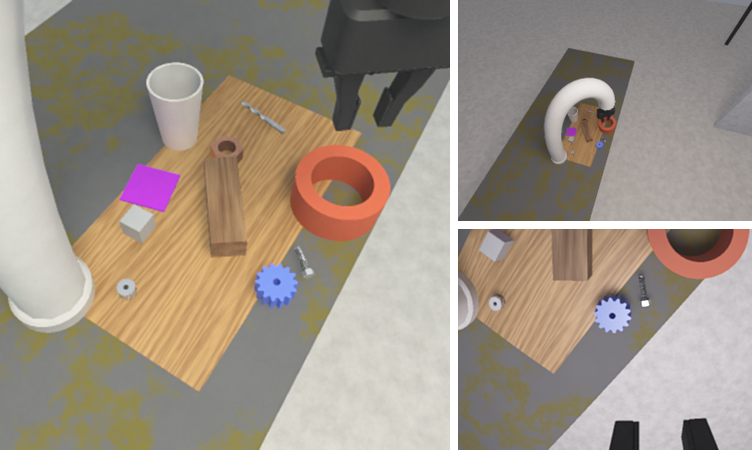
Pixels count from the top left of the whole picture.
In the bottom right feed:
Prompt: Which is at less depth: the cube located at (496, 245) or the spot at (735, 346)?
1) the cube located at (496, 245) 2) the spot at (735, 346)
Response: 1)

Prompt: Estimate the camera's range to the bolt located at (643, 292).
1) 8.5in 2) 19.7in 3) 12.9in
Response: 3)

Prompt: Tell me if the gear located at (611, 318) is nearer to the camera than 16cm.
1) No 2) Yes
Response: 1)

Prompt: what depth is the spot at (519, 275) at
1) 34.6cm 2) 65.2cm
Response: 1)

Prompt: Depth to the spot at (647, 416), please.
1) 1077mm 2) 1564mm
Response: 2)

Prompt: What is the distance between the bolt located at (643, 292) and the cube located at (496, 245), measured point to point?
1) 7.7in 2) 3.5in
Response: 1)

